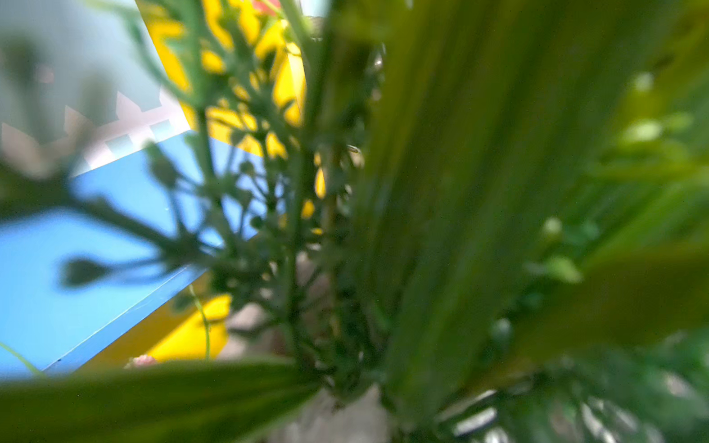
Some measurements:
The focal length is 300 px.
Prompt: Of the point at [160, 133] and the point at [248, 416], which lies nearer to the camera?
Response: point at [248, 416]

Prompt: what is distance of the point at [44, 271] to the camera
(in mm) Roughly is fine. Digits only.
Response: 220

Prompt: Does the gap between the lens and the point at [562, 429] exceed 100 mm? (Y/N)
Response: N

